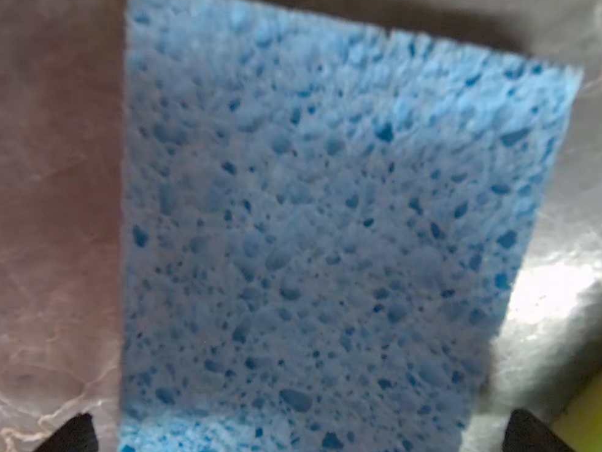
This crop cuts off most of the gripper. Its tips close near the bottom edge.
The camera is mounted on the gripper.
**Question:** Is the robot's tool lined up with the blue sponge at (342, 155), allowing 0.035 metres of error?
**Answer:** no

